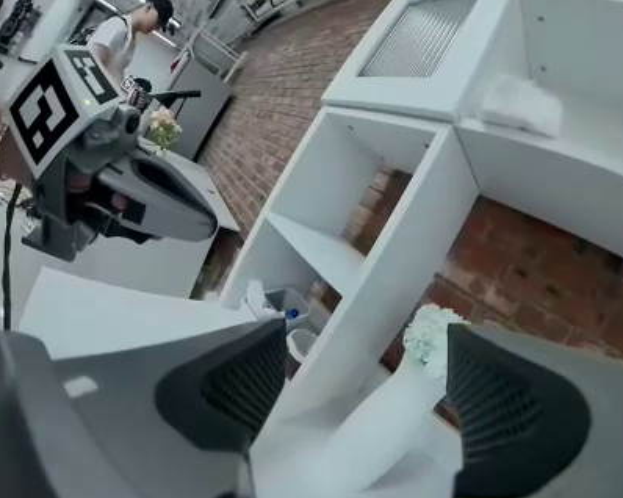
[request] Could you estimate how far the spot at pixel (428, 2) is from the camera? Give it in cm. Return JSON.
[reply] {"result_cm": 27.5}
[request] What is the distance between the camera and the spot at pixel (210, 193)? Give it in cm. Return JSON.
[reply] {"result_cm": 137.0}
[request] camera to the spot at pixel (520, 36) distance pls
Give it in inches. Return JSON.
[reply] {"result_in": 8.0}
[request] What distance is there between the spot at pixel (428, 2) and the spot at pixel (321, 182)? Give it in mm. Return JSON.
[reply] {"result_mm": 450}
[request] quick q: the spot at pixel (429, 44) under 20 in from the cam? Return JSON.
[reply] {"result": true}
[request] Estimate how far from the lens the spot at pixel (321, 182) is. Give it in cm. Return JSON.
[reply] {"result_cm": 49.8}
